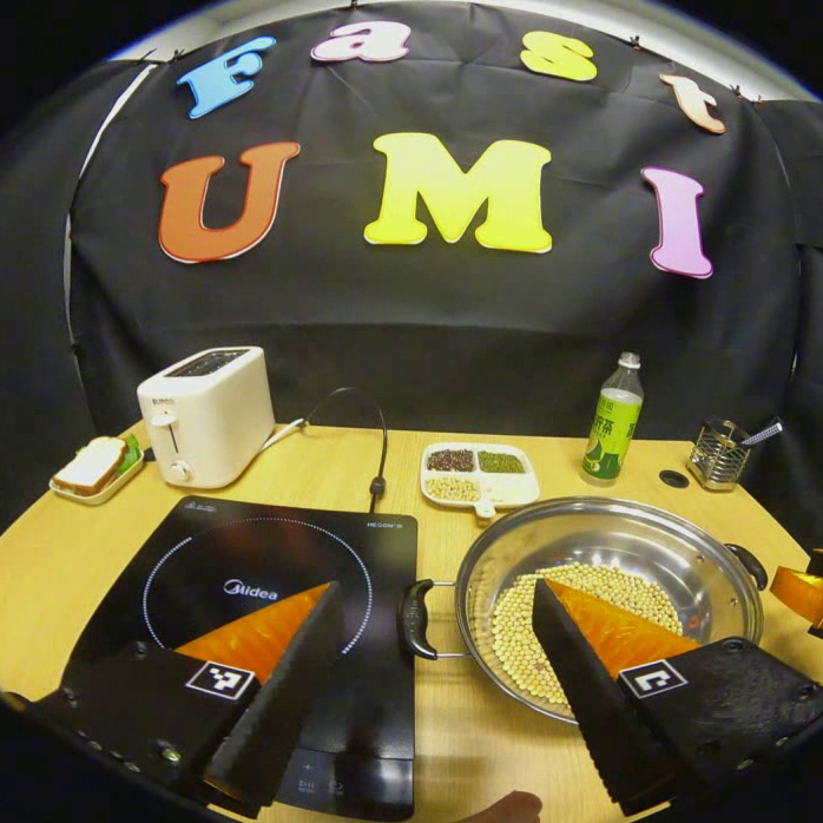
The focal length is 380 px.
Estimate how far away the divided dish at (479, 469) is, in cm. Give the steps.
Real size ≈ 15.6 cm
Opposite edges: (420, 480), (538, 480)
Apparent size = 538 - 420 = 118 px
Depth = focal length × real size / apparent size = 380 × 15.6 / 118 = 50.2 cm
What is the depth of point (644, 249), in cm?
60.3
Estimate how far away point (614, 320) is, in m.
0.67
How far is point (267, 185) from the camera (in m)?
0.51
